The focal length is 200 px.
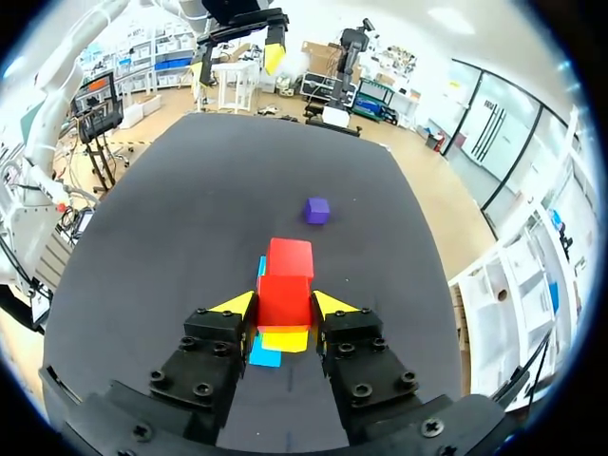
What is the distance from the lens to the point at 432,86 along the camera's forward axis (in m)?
2.871

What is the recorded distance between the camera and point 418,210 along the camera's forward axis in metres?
0.407

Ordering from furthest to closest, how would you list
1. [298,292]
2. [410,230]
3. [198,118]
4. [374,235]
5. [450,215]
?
[450,215] → [198,118] → [410,230] → [374,235] → [298,292]

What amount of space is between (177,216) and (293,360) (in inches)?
10.29

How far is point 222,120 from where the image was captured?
51.4cm

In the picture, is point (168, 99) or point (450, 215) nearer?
point (450, 215)

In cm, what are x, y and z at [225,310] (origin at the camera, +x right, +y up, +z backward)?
(-2.9, -3.9, -8.0)

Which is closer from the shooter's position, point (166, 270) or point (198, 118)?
point (166, 270)

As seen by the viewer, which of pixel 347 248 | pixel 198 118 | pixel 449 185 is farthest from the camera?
pixel 449 185

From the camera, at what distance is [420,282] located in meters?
0.279

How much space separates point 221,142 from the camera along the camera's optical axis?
1.410ft

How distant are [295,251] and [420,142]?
431.7 cm

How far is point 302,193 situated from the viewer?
1.188ft

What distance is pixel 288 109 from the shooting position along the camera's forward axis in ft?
8.726

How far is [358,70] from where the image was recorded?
8.661 ft

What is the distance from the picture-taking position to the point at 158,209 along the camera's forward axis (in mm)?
279

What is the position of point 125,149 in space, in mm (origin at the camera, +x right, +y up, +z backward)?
(-1784, 777, -1515)

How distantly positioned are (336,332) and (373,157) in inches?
21.81

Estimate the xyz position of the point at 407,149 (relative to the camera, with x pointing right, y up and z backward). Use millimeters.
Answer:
(1860, 1156, -2693)

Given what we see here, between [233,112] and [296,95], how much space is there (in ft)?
5.209

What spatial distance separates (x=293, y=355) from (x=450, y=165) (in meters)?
4.404

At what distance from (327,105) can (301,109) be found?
0.629m

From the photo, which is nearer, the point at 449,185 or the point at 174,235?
the point at 174,235
